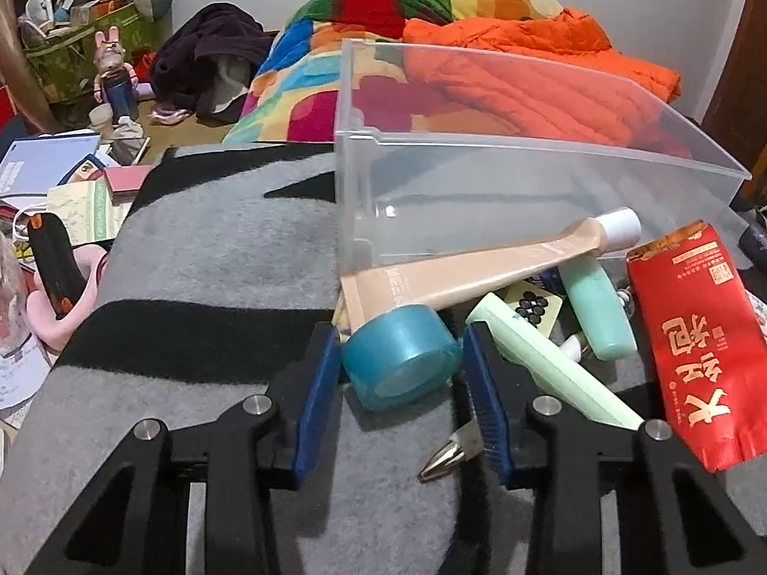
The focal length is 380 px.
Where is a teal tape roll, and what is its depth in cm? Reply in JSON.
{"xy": [400, 363], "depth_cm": 11.3}
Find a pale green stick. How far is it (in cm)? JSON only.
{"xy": [558, 369], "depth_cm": 12.1}
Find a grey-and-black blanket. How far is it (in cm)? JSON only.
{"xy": [204, 270], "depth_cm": 16.8}
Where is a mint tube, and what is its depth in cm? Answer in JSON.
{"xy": [595, 315], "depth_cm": 14.4}
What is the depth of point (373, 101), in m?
0.28
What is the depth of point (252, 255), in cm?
17.9
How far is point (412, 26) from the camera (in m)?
0.67
